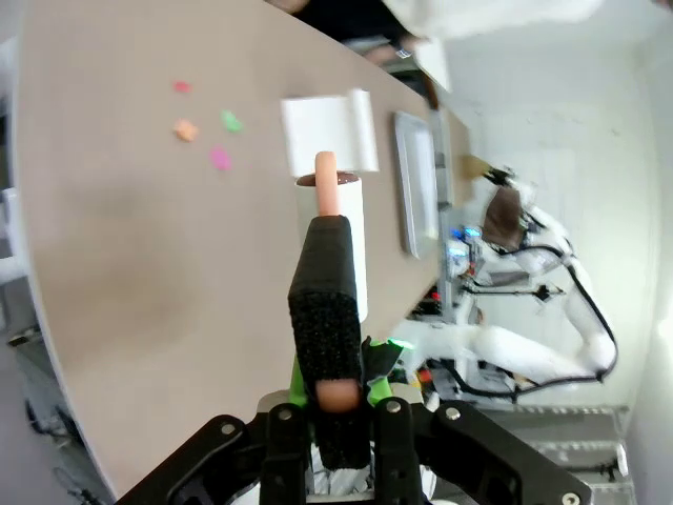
Q: What's the 3D distance the spot at pixel [558, 49] to the spot at pixel [280, 204]?
[1] 156.6 in [2] 539.2 in [3] 290.5 in [4] 84.4 in
A: [1] 156.6 in
Q: For the log: distance between the spot at pixel [182, 139] and the spot at pixel [197, 355]?
[1] 8.1 in [2] 5.7 in
A: [1] 8.1 in
Q: For this image, determine the depth of the spot at pixel [197, 355].
[1] 28.7 in [2] 13.5 in [3] 6.3 in [4] 61.2 in
A: [2] 13.5 in
Q: How much farther away does the spot at pixel [613, 97] sit than the spot at pixel [367, 135]?
[1] 295.9 in [2] 165.2 in [3] 530.1 in [4] 92.2 in
A: [4] 92.2 in
Q: What's the camera depth reading for the spot at pixel [558, 49]?
[1] 115.6 in [2] 27.6 in [3] 56.5 in [4] 236.6 in
A: [1] 115.6 in
Q: is the spot at pixel [182, 139] behind the spot at pixel [538, 470] depth-wise
[1] Yes [2] No
A: [1] Yes
Q: the camera and the spot at pixel [280, 204] more than 30 in apart?
[1] No [2] Yes
A: [1] No
